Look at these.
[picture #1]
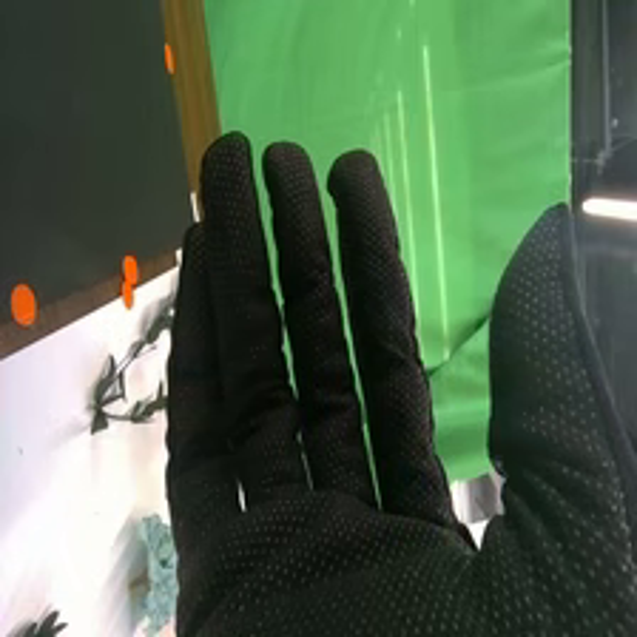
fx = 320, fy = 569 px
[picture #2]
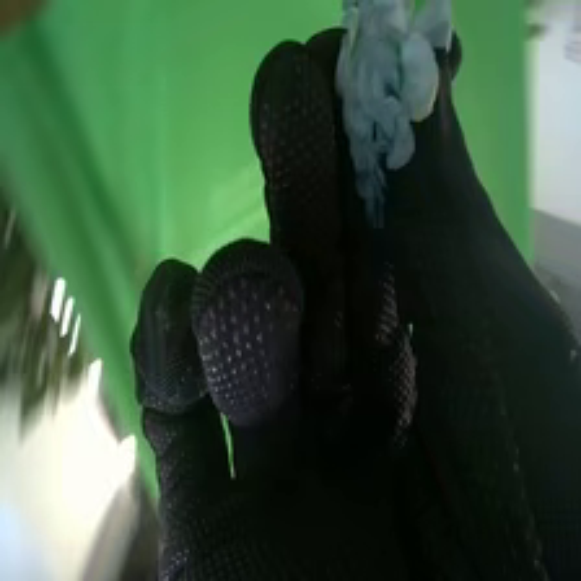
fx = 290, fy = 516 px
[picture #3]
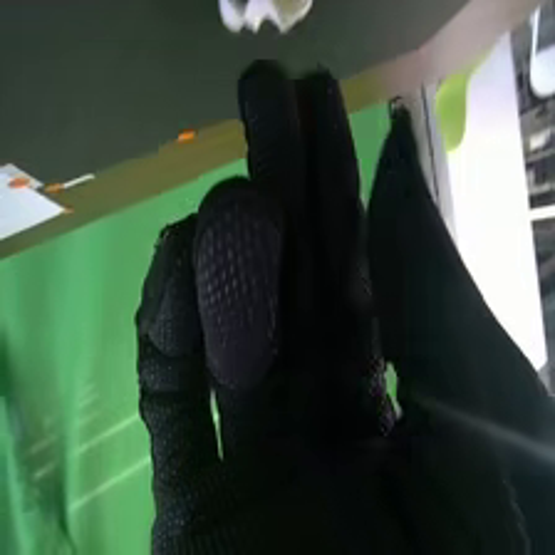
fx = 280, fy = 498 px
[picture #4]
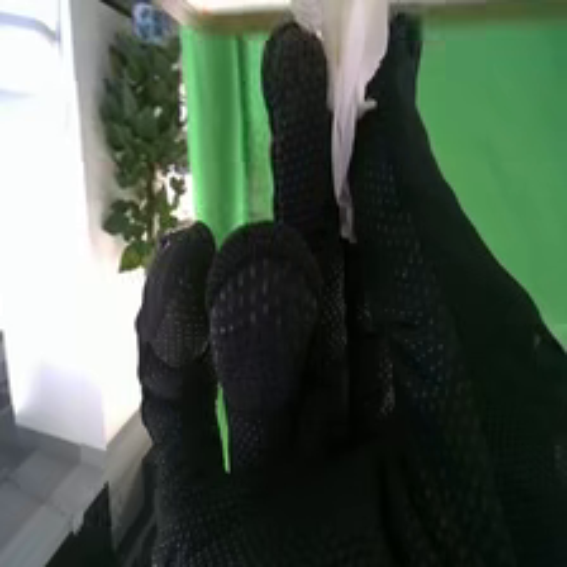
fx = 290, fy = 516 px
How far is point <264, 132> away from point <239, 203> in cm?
19.8
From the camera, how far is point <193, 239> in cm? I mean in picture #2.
117.8
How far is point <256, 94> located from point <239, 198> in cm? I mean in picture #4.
24.9
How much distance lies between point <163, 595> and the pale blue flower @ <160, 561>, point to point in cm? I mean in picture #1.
1.4
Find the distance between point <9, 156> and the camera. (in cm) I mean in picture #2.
100.3
